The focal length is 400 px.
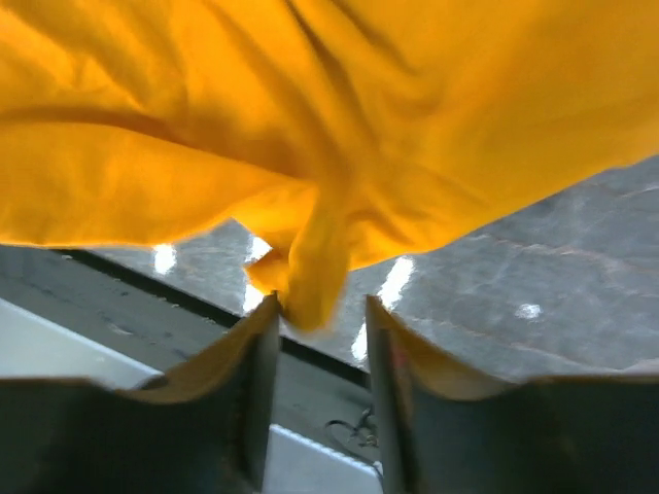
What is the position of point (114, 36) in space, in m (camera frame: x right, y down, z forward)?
(-0.094, -0.093, 0.176)

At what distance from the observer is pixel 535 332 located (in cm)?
22.6

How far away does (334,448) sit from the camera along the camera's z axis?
38.0 cm

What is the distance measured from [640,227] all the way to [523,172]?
0.07m

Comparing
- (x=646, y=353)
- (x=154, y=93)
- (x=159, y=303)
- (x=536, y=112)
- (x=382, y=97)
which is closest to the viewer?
(x=536, y=112)

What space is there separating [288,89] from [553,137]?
0.10m

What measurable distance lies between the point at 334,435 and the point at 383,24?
0.34 metres

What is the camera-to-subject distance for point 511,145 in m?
0.15

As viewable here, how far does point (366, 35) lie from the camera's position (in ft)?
0.50

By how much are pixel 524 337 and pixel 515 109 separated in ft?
0.46

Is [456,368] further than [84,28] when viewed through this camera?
No

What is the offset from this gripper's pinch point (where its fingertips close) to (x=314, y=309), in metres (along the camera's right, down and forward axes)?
(-0.003, 0.004, 0.012)

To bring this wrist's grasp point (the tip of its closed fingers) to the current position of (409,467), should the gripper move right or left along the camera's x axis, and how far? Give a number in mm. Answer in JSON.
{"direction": "right", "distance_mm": 16}

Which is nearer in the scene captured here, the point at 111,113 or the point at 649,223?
the point at 649,223

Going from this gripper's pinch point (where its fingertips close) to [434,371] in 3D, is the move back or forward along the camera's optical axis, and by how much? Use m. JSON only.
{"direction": "back", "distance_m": 0.069}

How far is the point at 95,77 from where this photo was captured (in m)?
0.19

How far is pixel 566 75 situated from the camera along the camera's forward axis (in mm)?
133

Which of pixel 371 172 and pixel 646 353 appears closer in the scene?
pixel 371 172

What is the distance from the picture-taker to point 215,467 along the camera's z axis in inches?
2.49

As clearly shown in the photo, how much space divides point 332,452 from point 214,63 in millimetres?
355

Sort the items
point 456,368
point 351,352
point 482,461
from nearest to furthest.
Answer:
point 482,461
point 456,368
point 351,352

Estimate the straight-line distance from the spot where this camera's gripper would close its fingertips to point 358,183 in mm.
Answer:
65

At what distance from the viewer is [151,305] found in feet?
1.09

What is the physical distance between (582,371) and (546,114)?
0.17 m

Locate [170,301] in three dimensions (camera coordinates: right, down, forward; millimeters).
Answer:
(-127, 43, 324)

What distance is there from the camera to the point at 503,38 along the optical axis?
14.0 centimetres

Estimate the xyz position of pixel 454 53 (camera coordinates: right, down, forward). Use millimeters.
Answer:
(47, -72, 147)
